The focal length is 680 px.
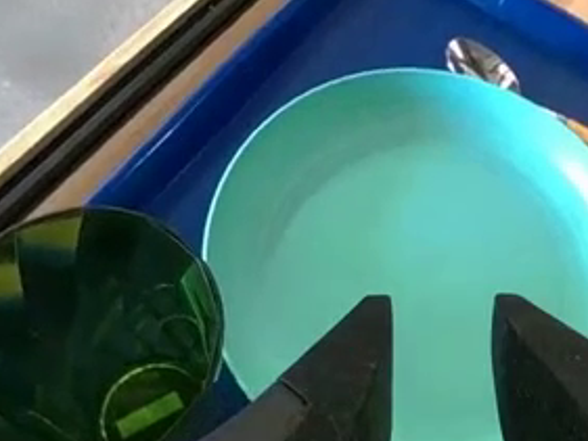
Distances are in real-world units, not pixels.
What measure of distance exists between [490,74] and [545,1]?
74mm

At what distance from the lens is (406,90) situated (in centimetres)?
42.9

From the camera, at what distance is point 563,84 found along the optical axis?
47.6 cm

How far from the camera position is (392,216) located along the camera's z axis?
0.414m

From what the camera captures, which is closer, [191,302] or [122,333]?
[191,302]

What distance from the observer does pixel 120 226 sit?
0.249m

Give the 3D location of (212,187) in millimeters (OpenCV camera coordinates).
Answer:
(-48, -21, 426)

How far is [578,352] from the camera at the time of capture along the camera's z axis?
79mm

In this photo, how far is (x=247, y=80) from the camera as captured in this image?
45.1cm

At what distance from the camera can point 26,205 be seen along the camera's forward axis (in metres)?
0.412

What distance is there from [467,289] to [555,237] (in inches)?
2.75

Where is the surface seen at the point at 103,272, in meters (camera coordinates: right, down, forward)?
(-0.072, 0.020, 0.273)

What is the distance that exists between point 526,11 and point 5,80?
129.7 centimetres

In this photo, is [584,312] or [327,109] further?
[327,109]

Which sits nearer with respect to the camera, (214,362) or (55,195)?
(214,362)

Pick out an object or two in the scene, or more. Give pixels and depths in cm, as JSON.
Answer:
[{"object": "green cup", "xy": [80, 343], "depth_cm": 30.5}]

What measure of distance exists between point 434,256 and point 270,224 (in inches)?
3.91

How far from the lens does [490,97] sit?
42.3 centimetres
